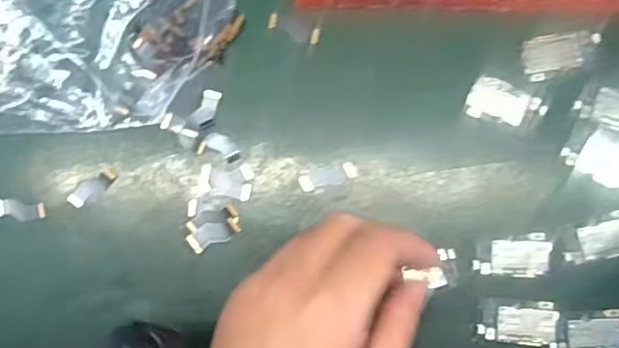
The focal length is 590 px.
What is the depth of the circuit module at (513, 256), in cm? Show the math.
Edge pixels: (476, 255), (551, 255)
Real size ≈ 3.8 cm
Apparent size = 551 - 476 = 75 px
Distance from the camera = focal length * real size / apparent size = 590 * 3.8 / 75 = 29.9 cm
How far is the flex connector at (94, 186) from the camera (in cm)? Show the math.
Edge pixels: (68, 203), (115, 172)
Real size ≈ 3.0 cm
Apparent size = sqrt((115 - 68)^2 + (203 - 172)^2) = 56 px
Distance from the camera = focal length * real size / apparent size = 590 * 3.0 / 56 = 31.6 cm
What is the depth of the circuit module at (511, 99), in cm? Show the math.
Edge pixels: (466, 96), (546, 113)
Real size ≈ 4.1 cm
Apparent size = sqrt((546 - 466)^2 + (113 - 96)^2) = 82 px
Distance from the camera = focal length * real size / apparent size = 590 * 4.1 / 82 = 29.5 cm
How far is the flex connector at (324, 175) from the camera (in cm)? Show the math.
Edge pixels: (298, 185), (357, 168)
Real size ≈ 3.2 cm
Apparent size = sqrt((357 - 298)^2 + (185 - 168)^2) = 61 px
Distance from the camera = focal length * real size / apparent size = 590 * 3.2 / 61 = 31.0 cm
